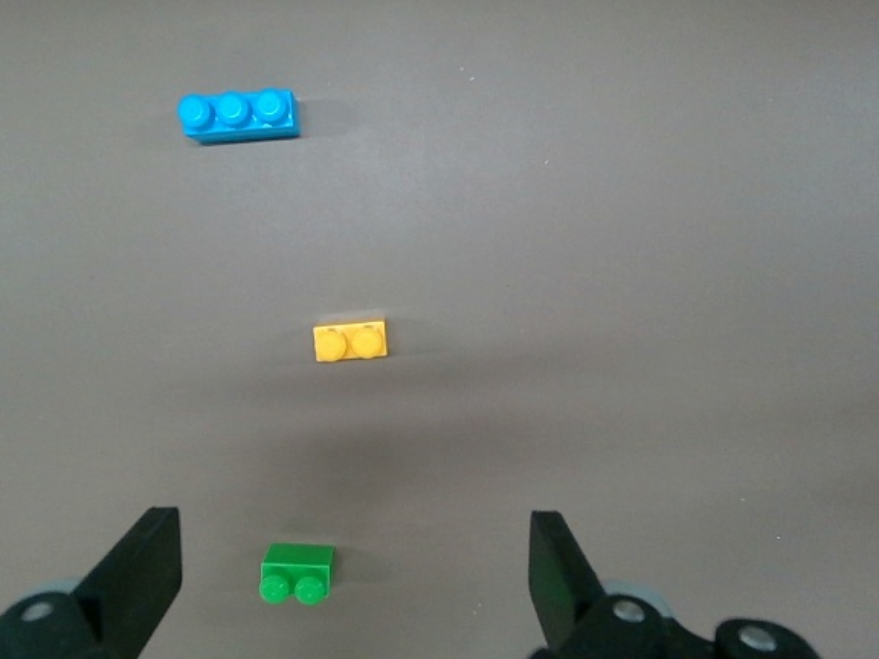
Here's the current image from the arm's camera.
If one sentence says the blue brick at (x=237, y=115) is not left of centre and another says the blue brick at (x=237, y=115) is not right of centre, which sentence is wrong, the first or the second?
the first
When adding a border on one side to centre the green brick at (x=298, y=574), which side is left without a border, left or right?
right
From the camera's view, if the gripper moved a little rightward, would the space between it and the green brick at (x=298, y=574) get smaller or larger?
larger
